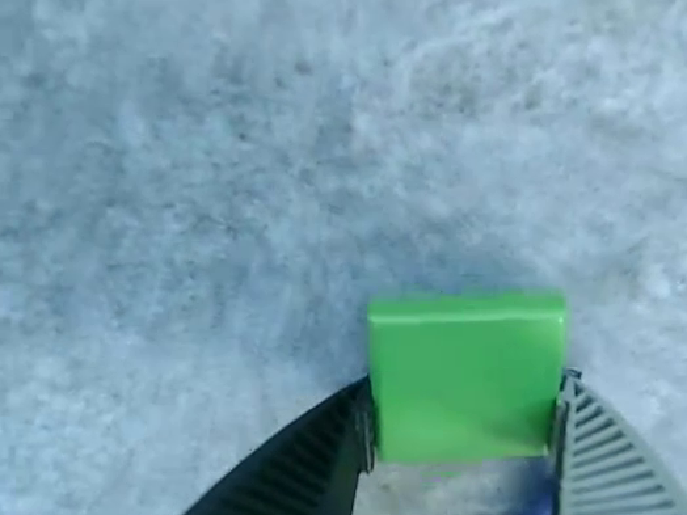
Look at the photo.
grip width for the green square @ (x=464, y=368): 0.035 m
